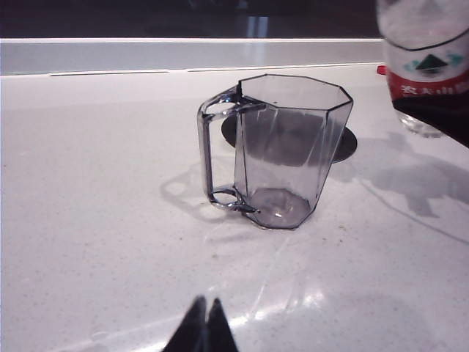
Prompt: What is the distance that the fingertips are from the mug @ (289,146)?
Response: 0.142 m.

